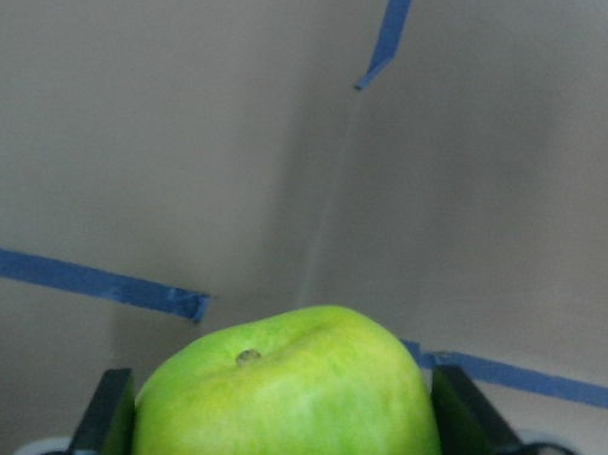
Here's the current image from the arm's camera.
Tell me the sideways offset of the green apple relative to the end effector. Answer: Right: 0.5 centimetres
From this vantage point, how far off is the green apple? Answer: 12.4 centimetres
